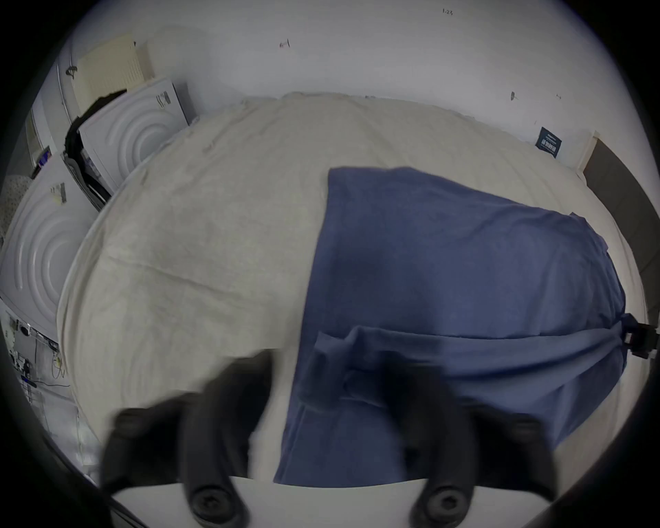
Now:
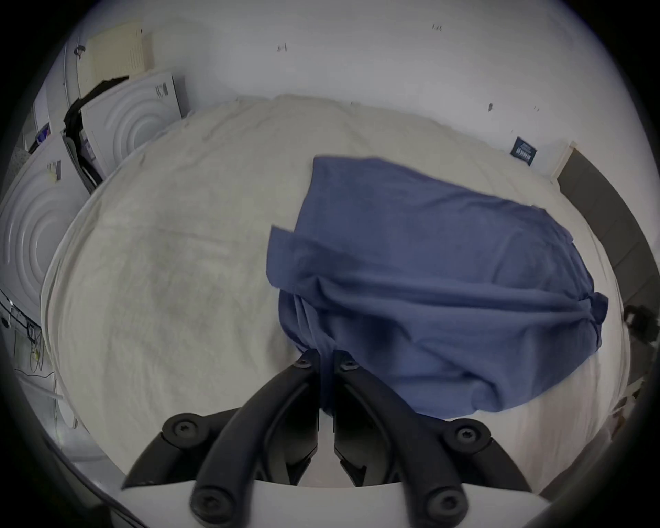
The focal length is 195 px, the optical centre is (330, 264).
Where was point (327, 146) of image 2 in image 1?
[344, 154]
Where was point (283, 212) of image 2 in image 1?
[294, 253]
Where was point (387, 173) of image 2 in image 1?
[421, 189]
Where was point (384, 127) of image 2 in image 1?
[406, 124]
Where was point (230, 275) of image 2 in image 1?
[236, 341]
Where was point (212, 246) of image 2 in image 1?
[212, 300]
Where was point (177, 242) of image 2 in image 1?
[174, 290]
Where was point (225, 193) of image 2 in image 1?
[224, 225]
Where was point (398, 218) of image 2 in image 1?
[440, 255]
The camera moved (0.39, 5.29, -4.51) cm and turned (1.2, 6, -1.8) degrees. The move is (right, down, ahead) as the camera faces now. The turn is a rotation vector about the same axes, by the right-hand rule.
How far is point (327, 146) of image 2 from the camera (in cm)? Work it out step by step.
Match in image 1: (344, 154)
Lens distortion: too large to triangulate
Depth ≈ 30.9 cm
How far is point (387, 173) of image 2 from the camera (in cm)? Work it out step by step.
Match in image 1: (421, 189)
Lens distortion: too large to triangulate
Depth ≈ 25.7 cm
